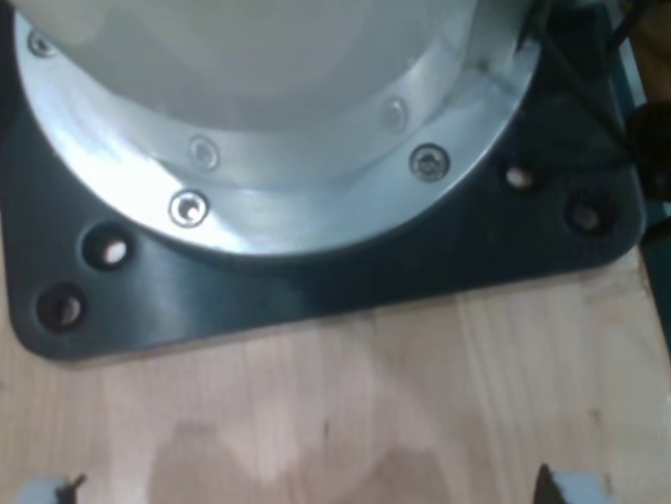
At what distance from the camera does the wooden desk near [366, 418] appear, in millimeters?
roughly 176 millimeters
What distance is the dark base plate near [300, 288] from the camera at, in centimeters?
roughly 17.9 centimeters
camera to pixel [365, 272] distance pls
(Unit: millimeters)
roughly 179 millimeters
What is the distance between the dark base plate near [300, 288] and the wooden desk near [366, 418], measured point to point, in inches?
roughly 1.3 inches
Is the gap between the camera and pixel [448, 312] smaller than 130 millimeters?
no
